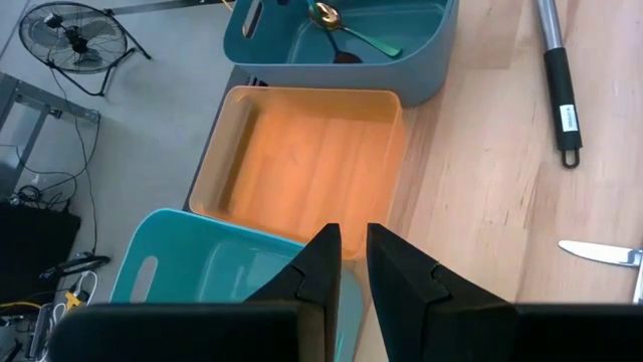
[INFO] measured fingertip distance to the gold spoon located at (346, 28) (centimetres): 44.9
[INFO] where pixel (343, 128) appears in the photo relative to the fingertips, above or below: above
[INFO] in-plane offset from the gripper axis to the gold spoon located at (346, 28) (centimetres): 2.1 to the right, 10.8 up
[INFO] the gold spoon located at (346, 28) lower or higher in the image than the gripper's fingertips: higher
